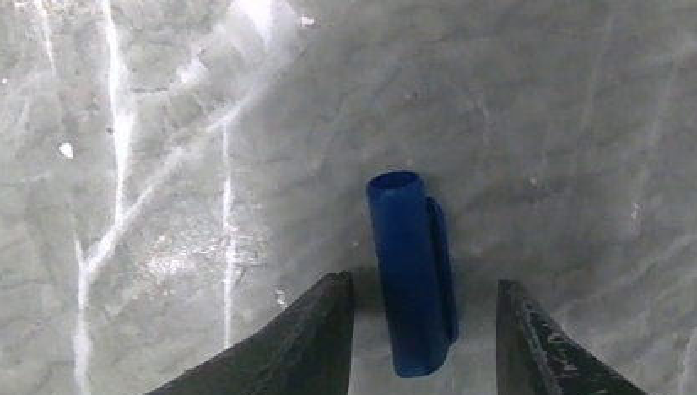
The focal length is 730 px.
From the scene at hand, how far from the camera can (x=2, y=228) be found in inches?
6.02

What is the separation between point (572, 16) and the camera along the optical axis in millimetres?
131

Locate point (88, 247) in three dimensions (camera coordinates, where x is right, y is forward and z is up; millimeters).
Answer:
(-51, 154, -10)

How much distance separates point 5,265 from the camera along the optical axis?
6.14 inches

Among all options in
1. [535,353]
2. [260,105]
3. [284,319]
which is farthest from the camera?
[260,105]

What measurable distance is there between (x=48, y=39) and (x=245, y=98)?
1.40 inches

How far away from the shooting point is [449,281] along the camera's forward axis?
0.493 ft

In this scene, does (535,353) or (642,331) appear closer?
(535,353)

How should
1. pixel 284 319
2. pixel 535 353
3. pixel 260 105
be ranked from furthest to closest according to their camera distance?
pixel 260 105
pixel 284 319
pixel 535 353

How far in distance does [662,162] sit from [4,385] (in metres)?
0.147

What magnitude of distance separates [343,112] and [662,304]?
8.1 cm

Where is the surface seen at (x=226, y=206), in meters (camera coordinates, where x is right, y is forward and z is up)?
(-0.023, 0.149, -0.002)

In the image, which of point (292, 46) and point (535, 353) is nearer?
point (535, 353)

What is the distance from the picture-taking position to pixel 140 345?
162 mm

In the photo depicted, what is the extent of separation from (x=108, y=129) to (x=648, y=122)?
0.104 meters

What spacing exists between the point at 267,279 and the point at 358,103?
0.042 m

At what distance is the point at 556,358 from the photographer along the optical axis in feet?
0.315

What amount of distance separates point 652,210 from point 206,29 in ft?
0.310

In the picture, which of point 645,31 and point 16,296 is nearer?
point 645,31

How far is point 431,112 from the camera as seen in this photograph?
0.140 metres

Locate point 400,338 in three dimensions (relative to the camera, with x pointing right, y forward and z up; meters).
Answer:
(0.011, 0.152, -0.029)

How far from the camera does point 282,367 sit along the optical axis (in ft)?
0.320

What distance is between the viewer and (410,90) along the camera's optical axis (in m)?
0.138
